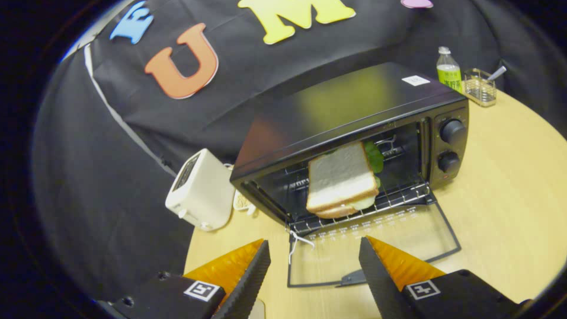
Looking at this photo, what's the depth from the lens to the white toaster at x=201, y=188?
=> 43.3 cm
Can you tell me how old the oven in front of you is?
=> No, I can't tell the oven's age from what I see.
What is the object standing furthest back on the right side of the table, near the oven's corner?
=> It's a bottle with a bright green label.
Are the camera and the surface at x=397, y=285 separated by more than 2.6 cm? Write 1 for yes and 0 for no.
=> 1
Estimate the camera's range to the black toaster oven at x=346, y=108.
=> 23.9 cm
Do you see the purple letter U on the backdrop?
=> I see a letter U on the backdrop, but it's orange, not purple.
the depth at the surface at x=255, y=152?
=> 26.6 cm
